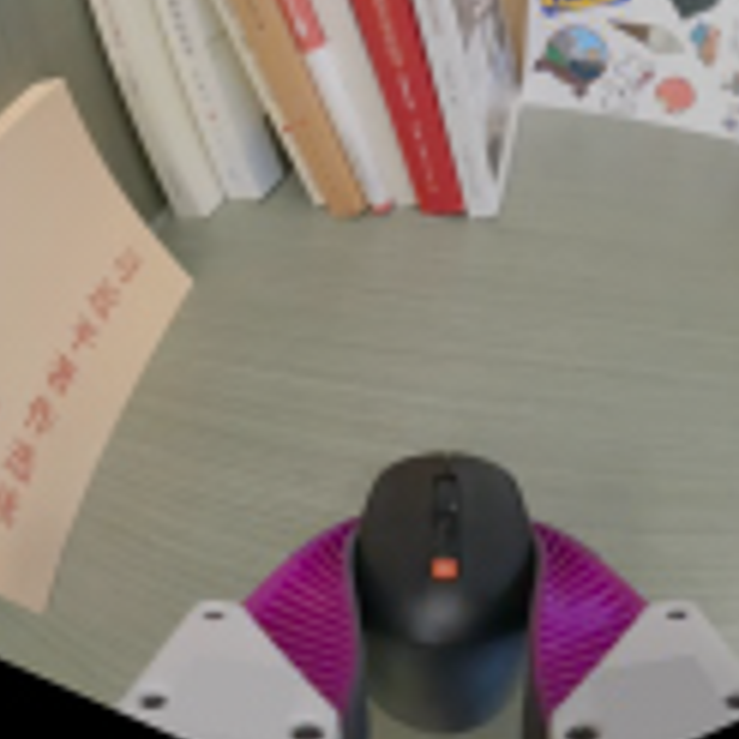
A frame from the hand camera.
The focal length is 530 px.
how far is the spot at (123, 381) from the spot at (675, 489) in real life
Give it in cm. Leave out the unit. 27.6
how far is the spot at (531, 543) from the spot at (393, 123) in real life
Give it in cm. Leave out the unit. 22.6
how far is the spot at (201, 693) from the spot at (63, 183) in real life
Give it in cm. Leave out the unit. 23.5
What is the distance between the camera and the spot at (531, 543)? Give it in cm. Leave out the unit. 12.6
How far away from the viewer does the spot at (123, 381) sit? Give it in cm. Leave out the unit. 26.2
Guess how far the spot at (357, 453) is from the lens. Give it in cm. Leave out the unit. 23.1
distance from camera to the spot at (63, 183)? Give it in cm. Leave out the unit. 21.5
